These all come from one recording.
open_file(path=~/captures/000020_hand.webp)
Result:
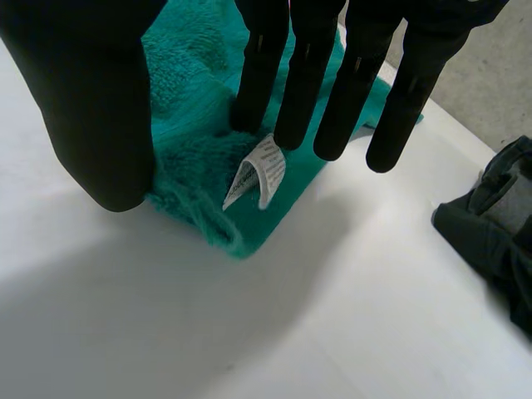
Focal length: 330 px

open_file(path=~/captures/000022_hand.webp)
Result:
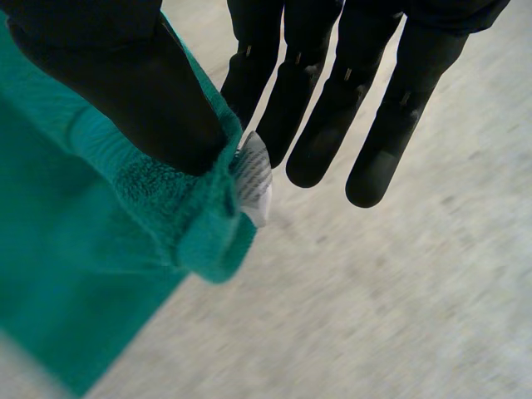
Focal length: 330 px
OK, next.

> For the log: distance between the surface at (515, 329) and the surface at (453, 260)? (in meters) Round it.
0.14
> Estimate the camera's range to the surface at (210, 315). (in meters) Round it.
0.49
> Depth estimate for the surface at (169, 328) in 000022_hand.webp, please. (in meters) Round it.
0.47
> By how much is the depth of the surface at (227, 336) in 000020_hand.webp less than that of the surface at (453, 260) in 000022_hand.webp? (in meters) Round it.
0.47
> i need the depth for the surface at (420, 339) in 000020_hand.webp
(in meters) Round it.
0.14
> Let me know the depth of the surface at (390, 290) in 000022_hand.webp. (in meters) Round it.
0.54
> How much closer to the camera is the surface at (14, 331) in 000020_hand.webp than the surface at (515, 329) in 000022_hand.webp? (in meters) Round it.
0.46
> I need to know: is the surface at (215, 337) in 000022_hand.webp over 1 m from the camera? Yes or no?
no
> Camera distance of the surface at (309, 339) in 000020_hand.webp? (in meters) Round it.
0.12
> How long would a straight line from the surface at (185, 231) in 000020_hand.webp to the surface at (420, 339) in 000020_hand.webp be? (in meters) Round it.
0.11
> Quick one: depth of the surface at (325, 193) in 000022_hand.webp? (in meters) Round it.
0.58
